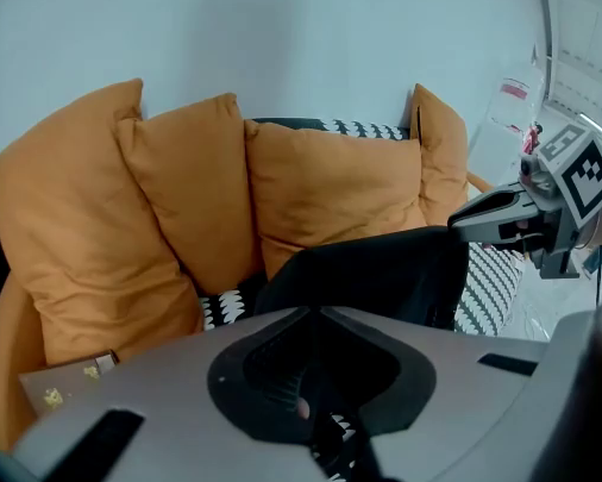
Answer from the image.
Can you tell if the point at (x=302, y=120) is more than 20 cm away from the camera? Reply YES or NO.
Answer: YES
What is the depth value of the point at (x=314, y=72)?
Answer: 29.2 cm
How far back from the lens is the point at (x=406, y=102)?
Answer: 42.4 cm
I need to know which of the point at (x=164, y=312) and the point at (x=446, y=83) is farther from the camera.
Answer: the point at (x=446, y=83)
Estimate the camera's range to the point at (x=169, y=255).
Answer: 26.3 cm
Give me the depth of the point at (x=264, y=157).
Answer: 27.0 cm
